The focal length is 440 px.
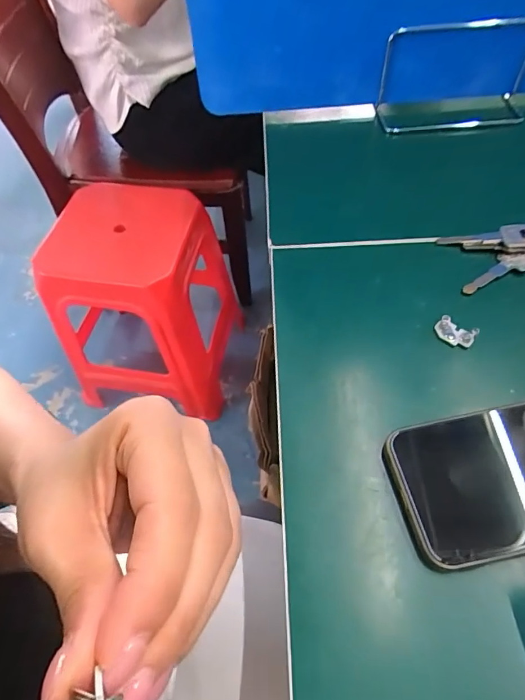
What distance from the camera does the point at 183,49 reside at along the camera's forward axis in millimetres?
784

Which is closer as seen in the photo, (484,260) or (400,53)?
(484,260)

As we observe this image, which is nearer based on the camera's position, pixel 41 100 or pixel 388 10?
pixel 388 10

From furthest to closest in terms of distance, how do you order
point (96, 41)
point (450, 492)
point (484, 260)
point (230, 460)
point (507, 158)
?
1. point (230, 460)
2. point (96, 41)
3. point (507, 158)
4. point (450, 492)
5. point (484, 260)

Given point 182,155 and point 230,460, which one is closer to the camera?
point 182,155

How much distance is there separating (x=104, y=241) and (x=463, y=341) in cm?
71.1

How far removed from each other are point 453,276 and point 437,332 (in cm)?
5.9

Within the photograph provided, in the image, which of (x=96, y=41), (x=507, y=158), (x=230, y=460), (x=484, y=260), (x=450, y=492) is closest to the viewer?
(x=484, y=260)

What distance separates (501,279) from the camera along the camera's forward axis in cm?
33.9

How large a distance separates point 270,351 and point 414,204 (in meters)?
0.312

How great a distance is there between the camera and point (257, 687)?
1.117ft

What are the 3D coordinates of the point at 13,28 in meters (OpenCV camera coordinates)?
(-0.578, -0.745, 1.008)

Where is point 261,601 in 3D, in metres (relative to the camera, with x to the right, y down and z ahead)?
(-0.001, 0.219, 0.379)

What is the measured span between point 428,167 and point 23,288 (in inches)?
51.14

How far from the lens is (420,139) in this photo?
479 millimetres

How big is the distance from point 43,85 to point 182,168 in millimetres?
476

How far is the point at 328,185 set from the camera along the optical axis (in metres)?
0.571

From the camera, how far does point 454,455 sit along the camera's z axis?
434 millimetres

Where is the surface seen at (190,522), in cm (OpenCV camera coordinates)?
(-2.1, 5.0, 12.5)

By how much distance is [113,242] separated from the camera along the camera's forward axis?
2.683ft

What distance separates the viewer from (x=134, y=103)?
81.6 cm

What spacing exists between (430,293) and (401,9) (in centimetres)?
33.0

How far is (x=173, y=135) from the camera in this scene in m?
0.851
